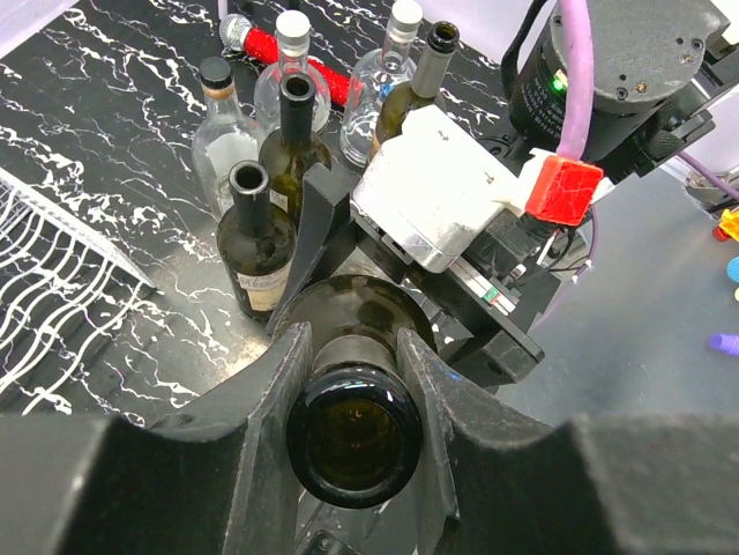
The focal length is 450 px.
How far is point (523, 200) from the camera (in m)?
0.145
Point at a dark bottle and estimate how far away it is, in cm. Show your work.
Position in the image: (291, 149)
Opposite edges: (259, 157), (322, 143)
Size in pixels = √((322 - 259)² + (157 - 143)²) = 65 px
True size ≈ 6.3 cm
Distance from the camera = focal length × true size / size in pixels = 450 × 6.3 / 65 = 43.6 cm
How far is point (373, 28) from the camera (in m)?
0.772
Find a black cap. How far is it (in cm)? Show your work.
Position in the image: (216, 75)
Opposite edges: (200, 72), (231, 72)
Size in pixels = 231 - 200 = 31 px
True size ≈ 2.7 cm
Distance from the camera = focal length × true size / size in pixels = 450 × 2.7 / 31 = 39.2 cm
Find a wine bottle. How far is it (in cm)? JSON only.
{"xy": [355, 433], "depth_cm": 10.1}
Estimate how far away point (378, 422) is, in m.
0.101
